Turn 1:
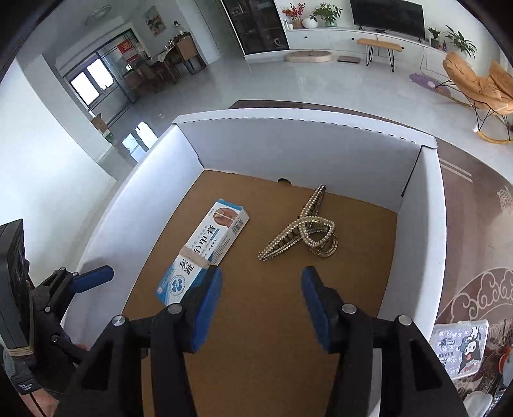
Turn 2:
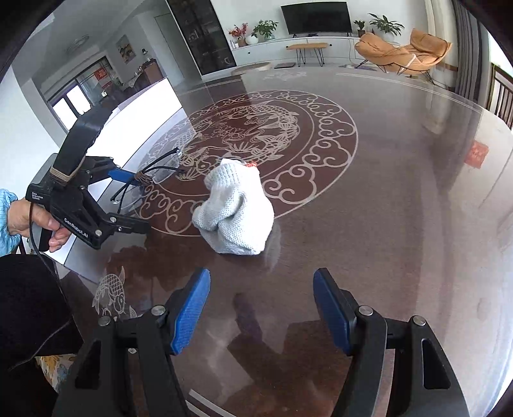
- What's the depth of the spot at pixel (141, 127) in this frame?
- 348 millimeters.
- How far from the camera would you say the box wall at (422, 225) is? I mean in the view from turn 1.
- 95 millimeters.
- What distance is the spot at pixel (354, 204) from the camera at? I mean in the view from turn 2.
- 164 millimeters.
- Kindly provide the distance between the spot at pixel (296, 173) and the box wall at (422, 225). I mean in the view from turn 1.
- 146 millimeters.
